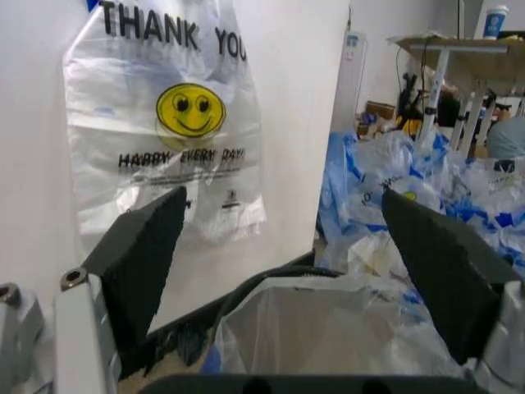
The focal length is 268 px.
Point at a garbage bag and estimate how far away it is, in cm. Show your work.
Pixel: (164, 123)
Endpoints: (67, 129), (259, 117)
Size in the image = sqrt((259 - 67)^2 + (129 - 117)^2) = 192 px
Physical size: about 30.6 cm
Distance from the camera = focal length * physical size / size in the image = 268 * 30.6 / 192 = 42.7 cm
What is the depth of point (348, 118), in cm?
305.8
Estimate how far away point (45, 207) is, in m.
0.35
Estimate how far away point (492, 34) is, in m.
1.38
